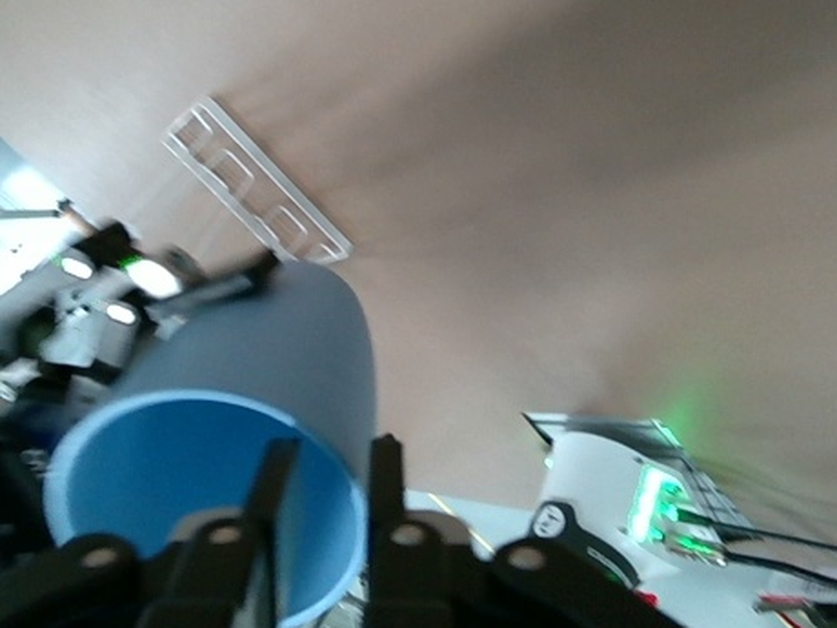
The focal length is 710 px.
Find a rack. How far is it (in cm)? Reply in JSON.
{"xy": [252, 179], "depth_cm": 80.5}
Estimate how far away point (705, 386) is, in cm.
64.5
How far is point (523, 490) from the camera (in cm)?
106.7
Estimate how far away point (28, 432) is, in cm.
28.9
